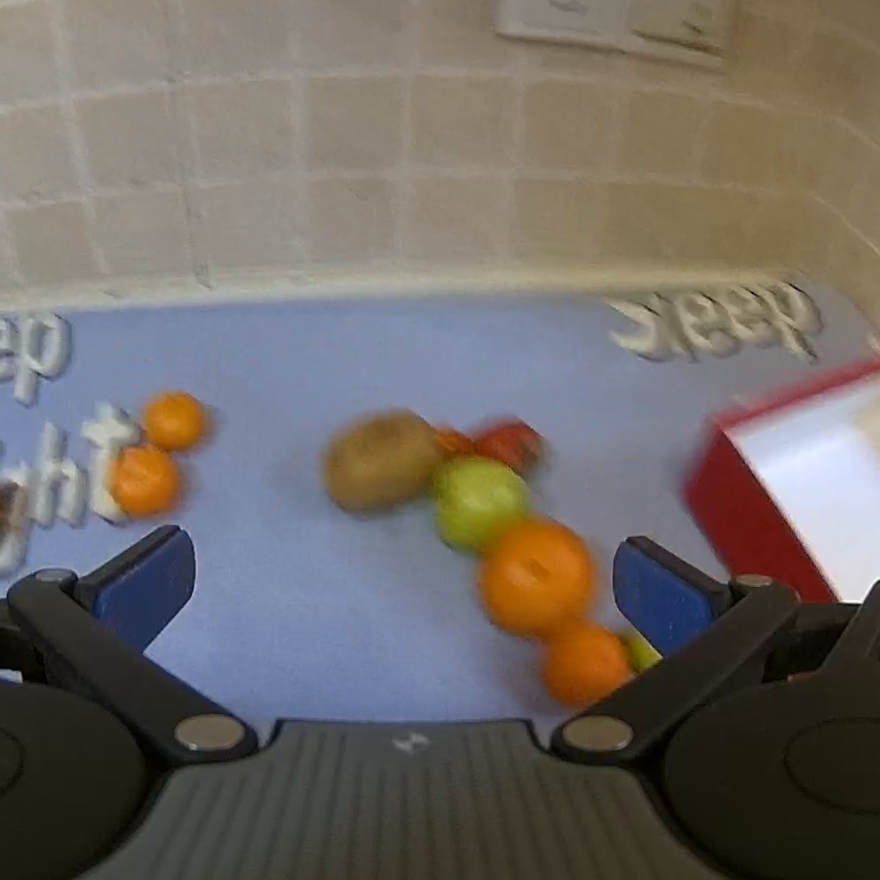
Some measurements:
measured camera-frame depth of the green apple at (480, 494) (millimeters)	342
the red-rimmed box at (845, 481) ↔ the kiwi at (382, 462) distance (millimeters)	312
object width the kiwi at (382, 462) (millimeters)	68
